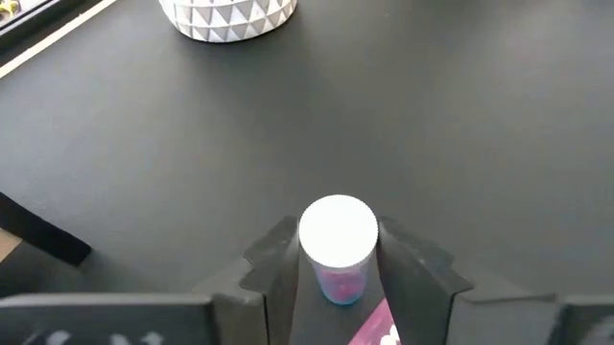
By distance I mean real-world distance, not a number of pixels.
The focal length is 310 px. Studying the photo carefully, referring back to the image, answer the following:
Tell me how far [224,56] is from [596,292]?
0.945 ft

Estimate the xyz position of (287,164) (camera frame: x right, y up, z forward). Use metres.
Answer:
(-0.014, 0.007, 0.197)

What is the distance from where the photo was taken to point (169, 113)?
22.9 centimetres

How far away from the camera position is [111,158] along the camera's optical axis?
0.682 ft

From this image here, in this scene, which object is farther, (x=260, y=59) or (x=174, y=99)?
(x=260, y=59)

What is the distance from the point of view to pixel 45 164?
0.21 metres

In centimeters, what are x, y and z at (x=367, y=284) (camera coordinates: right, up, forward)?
(2.9, -5.4, 15.3)

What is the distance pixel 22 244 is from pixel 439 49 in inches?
12.48

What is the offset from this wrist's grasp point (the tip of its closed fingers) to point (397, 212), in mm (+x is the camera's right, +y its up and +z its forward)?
(39, -2, 65)

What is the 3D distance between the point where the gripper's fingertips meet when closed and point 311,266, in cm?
5.8

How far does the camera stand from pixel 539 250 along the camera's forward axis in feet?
0.52

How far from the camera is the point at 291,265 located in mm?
85

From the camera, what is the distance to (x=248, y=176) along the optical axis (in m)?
0.19

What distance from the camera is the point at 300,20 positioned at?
0.953 feet

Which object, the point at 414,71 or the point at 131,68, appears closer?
the point at 414,71

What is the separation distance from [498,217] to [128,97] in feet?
0.89

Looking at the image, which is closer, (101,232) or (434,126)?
(101,232)

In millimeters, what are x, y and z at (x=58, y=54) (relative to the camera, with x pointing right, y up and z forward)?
(-230, 111, 281)

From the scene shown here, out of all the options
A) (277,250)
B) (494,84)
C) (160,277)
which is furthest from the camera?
(494,84)

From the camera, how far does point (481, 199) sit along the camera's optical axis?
176 mm

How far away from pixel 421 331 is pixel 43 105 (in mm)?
304

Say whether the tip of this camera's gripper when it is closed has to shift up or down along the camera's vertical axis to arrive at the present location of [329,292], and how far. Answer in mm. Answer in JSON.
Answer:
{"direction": "down", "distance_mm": 33}

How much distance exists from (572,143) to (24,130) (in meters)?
0.38

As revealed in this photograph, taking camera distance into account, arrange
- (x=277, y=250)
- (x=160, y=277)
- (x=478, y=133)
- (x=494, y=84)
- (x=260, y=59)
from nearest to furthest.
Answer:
(x=277, y=250) < (x=160, y=277) < (x=478, y=133) < (x=494, y=84) < (x=260, y=59)

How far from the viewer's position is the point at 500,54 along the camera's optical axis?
24.7 centimetres

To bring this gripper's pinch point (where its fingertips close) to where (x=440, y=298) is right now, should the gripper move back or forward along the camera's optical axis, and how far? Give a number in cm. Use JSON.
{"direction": "back", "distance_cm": 4.7}

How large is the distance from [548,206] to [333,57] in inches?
7.20
